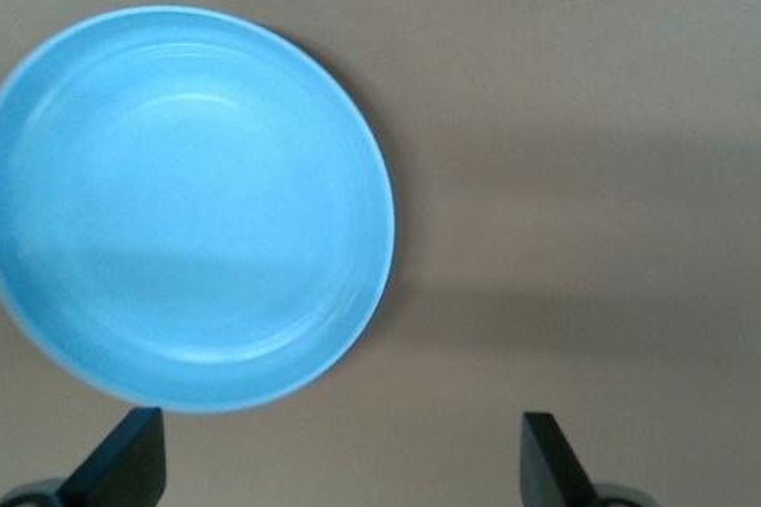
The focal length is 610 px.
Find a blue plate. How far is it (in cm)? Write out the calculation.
Pixel: (184, 211)
Opposite edges: (182, 7), (182, 408)
Size in the image = 408 - 7 = 401 px
Physical size: about 20.1 cm
Depth = focal length * physical size / size in the image = 610 * 20.1 / 401 = 30.6 cm
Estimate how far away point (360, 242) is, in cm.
30.1
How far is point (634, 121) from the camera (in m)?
0.295
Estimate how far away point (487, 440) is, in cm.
34.0
